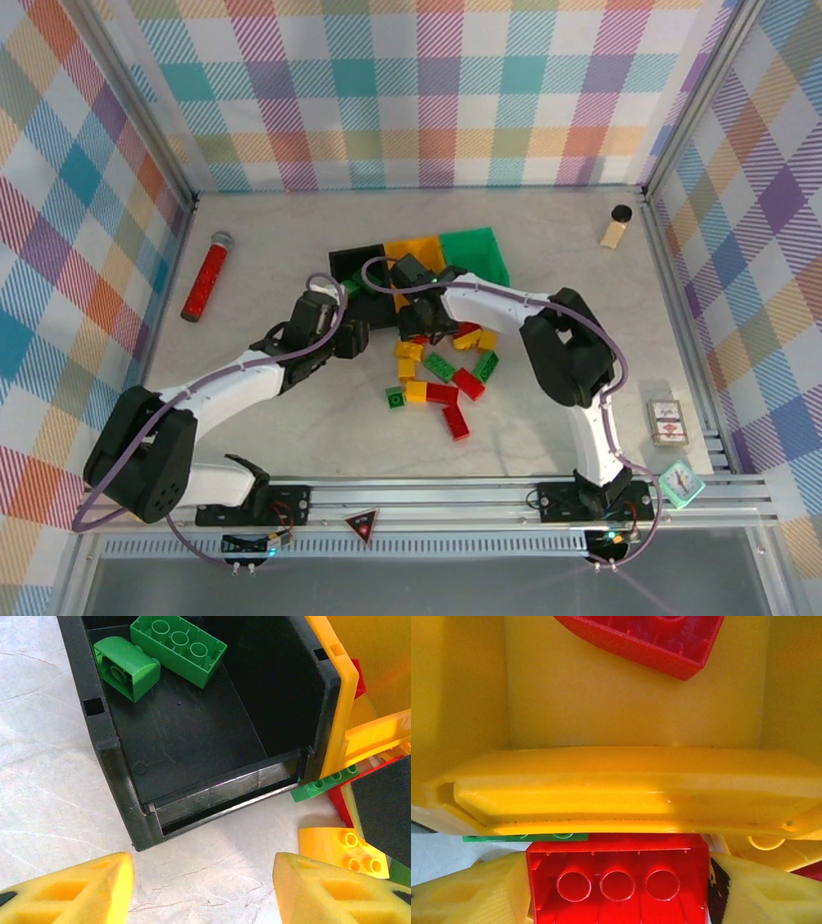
### What is the true 3D distance from point (718,661) to the red brick at pixel (618,879) (millimeters)?
90 mm

### What is the depth value of the yellow-orange bin at pixel (623,787) (millimeters)?
66 mm

### Find the distance between the red brick at pixel (618,879) and the camera. Report lengths in millimeters.
88 mm

### camera to point (680,688) distance pls
Report lengths in millimeters.
100 mm

### If you stretched a string from point (680,688) straight to the yellow-orange bin at pixel (623,787), how long would it be (millimeters)?
56 mm

### How far is point (718,661) from where the picture was taken (millimeters)?
98 mm

